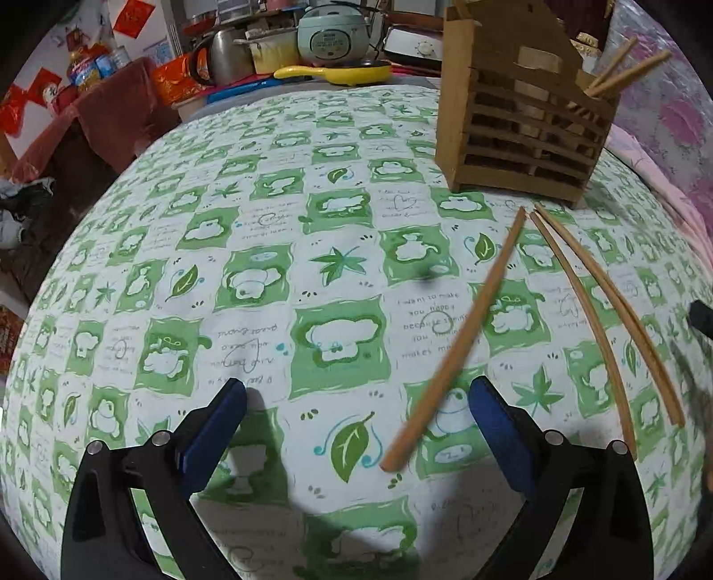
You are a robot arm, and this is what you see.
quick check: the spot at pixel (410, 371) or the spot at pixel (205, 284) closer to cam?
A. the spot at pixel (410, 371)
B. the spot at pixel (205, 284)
A
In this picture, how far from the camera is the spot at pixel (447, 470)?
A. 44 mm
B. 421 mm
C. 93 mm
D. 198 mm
C
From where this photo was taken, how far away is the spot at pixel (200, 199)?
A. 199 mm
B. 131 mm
A
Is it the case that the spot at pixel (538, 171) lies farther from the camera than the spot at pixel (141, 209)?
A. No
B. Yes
A
